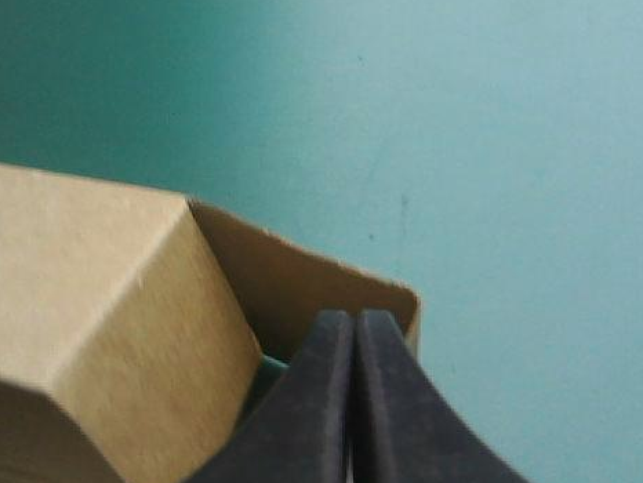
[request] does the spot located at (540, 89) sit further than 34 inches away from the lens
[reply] no
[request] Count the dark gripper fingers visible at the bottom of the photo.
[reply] Two
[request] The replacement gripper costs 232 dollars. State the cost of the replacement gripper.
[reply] 232 dollars
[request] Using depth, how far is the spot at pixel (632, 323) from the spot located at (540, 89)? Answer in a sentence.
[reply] The spot at pixel (632, 323) and the spot located at (540, 89) sit about 7.8 inches from each other.
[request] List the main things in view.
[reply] Brown cardboard object, dark gripper fingers, blue-green surface
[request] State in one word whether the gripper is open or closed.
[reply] Closed
